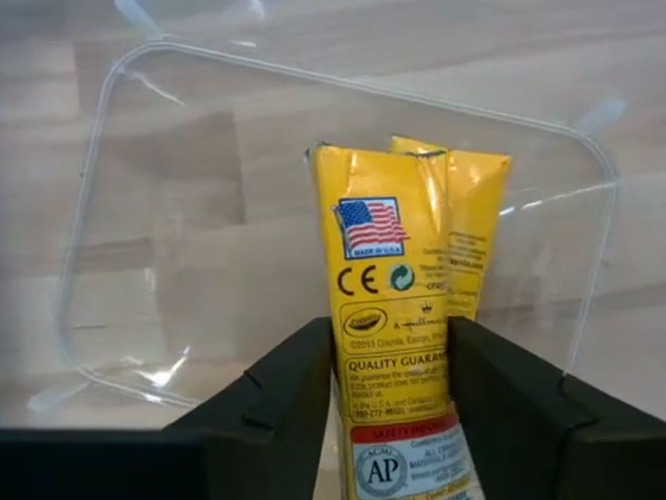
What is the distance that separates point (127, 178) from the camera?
0.16 m

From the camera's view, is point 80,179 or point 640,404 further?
point 80,179

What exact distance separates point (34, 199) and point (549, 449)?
17.9cm

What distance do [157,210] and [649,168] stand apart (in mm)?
165

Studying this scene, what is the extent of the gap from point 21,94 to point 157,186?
0.200 feet

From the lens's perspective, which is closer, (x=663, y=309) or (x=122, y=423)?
(x=663, y=309)

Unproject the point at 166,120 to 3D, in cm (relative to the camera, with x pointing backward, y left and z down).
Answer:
(-16.0, 5.8, -4.5)

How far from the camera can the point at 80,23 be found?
0.16m

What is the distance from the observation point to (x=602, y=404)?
63mm

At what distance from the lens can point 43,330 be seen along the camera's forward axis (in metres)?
0.17

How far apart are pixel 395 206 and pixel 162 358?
0.11 meters

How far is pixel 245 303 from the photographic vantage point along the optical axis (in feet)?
0.52

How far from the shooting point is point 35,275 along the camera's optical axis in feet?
0.55

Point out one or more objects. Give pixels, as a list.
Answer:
- clear tray (112, 208)

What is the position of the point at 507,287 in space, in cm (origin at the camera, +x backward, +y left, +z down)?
(-14.6, -5.7, 1.2)

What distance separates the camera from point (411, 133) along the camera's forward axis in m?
0.15

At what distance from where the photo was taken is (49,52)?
0.16 m
